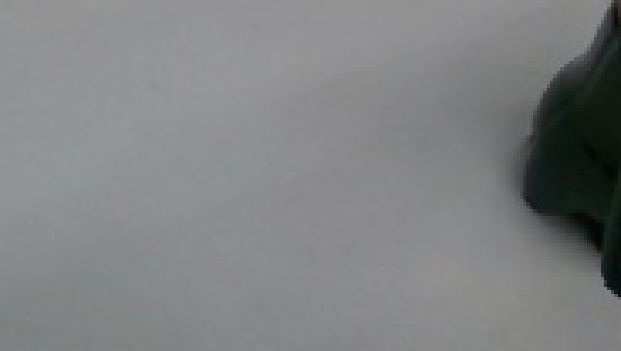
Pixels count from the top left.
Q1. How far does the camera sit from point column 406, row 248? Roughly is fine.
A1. Approximately 0.22 meters

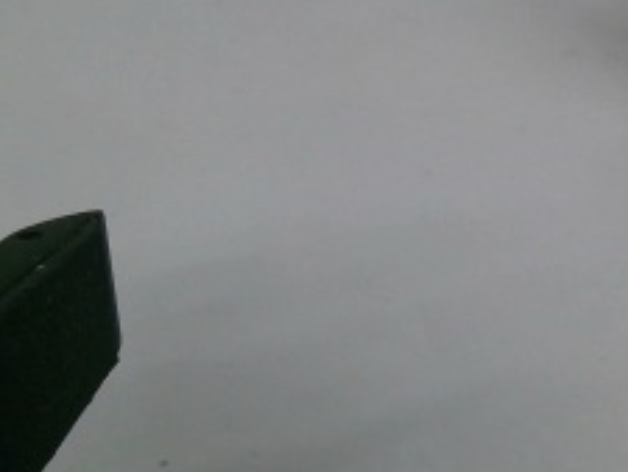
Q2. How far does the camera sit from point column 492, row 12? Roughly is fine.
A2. Approximately 0.26 meters

